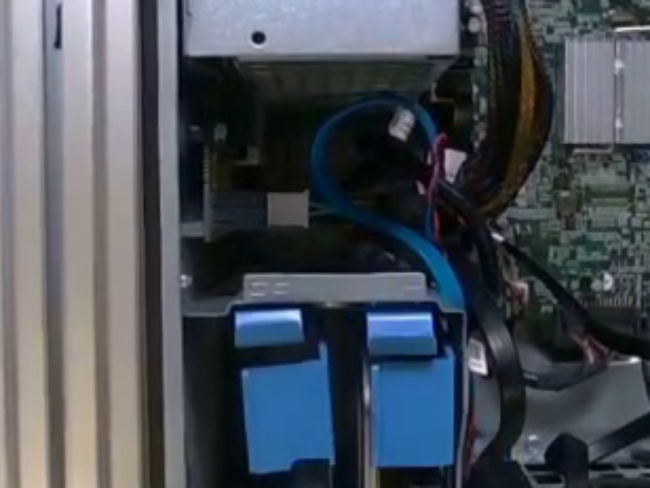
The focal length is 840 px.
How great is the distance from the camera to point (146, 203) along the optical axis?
1.171ft

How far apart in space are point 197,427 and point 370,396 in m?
0.050

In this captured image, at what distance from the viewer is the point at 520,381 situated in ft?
0.776

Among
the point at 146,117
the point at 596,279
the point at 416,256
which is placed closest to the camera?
the point at 416,256

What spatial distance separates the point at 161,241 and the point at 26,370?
20.0cm

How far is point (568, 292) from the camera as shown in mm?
339

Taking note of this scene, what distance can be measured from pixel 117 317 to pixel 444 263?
0.167 meters

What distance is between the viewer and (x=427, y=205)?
0.255m

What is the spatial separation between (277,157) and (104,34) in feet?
0.413

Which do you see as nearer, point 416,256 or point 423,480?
point 423,480

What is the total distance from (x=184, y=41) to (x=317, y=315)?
0.073m

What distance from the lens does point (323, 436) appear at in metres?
0.204

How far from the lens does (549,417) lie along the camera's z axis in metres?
0.352

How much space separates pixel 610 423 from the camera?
1.152ft

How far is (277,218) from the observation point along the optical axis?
254mm

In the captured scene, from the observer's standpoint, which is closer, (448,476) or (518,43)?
(448,476)

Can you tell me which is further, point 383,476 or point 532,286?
point 532,286

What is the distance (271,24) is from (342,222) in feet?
0.294

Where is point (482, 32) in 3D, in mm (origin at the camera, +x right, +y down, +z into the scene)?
(62, -83, 327)

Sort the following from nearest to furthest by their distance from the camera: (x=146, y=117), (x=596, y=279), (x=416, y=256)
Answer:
(x=416, y=256) < (x=596, y=279) < (x=146, y=117)

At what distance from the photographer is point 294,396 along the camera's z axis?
0.665ft

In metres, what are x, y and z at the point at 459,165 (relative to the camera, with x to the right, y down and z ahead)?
(0.047, -0.027, 0.293)

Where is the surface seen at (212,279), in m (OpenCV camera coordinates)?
(-0.030, 0.010, 0.225)
